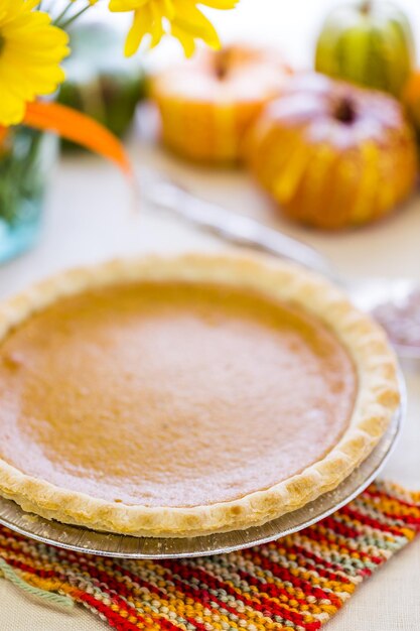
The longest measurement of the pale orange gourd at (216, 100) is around 11 cm.
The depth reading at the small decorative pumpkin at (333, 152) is 83 cm.
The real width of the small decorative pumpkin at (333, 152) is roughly 12 cm.
